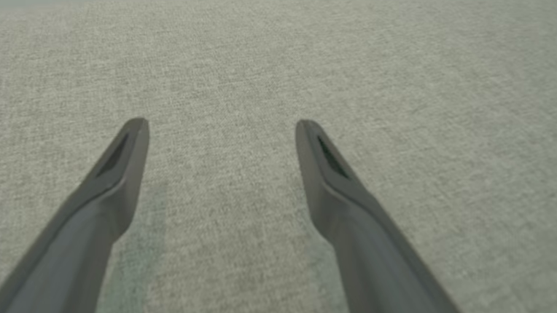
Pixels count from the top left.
Depth-wise, point 523,167 exceeds point 520,237 by 2.1 centimeters.
Measured in 3D, the distance from point 289,19 to point 99,118 is 13.3 centimeters.
The scene depth at point 66,153 is 11.8 centimeters.
The camera sees point 262,98 at a depth of 15.3 centimeters.
Point 484,210 appears at a camera distance of 12.8 centimeters.
For point 99,118 versus point 289,19, closer to the camera is point 99,118.
Straight-line distance, point 523,167 to point 66,153: 16.5 centimeters.
Point 262,98 lies at a distance from point 484,210 of about 8.6 centimeters.
